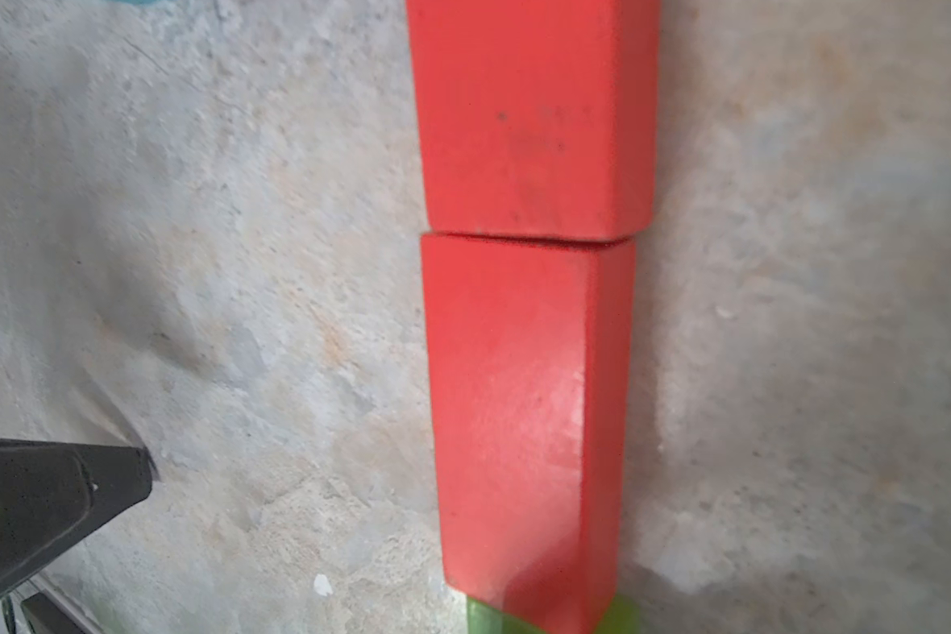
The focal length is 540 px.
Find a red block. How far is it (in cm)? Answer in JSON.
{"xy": [525, 305], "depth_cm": 7.3}
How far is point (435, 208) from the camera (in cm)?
7.6
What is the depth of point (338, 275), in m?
0.12
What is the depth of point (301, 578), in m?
0.17
